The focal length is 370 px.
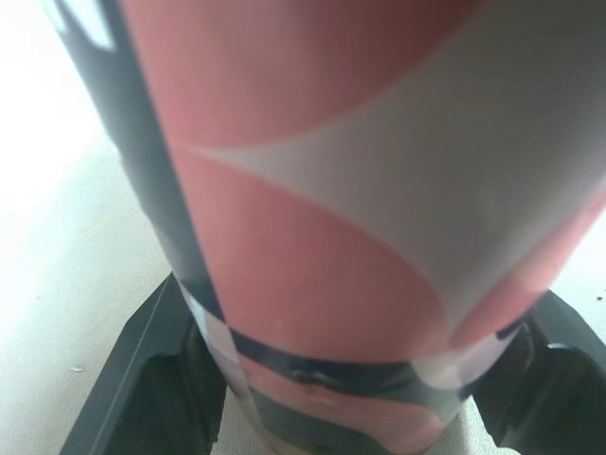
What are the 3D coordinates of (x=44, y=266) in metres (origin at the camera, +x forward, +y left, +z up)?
(0.123, 0.087, -0.013)

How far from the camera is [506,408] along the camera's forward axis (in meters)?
0.065

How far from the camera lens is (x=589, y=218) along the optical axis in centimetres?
5.1

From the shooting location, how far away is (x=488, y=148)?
0.128 feet

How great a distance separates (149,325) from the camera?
6.3 centimetres

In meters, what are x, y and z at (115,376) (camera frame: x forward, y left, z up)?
(0.057, 0.029, -0.023)

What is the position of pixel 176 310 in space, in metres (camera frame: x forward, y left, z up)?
(0.065, 0.022, -0.015)

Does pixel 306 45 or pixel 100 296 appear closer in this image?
pixel 306 45

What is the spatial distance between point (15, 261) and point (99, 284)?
3.6 cm

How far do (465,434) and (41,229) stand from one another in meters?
0.151

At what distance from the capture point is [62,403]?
0.091m

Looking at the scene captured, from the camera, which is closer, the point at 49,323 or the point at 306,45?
the point at 306,45

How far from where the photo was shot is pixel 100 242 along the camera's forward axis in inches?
5.11

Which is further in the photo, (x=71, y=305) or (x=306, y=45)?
(x=71, y=305)

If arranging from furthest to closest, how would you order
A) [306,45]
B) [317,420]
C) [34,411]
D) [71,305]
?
[71,305] > [34,411] > [317,420] > [306,45]

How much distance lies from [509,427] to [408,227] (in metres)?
0.049

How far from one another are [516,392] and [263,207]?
0.180 ft

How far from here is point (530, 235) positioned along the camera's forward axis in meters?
0.048

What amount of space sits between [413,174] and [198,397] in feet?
0.172

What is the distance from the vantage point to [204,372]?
0.066 m

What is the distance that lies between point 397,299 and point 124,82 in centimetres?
4.3

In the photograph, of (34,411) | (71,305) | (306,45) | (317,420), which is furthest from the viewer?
(71,305)

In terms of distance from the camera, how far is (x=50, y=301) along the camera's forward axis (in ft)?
0.370
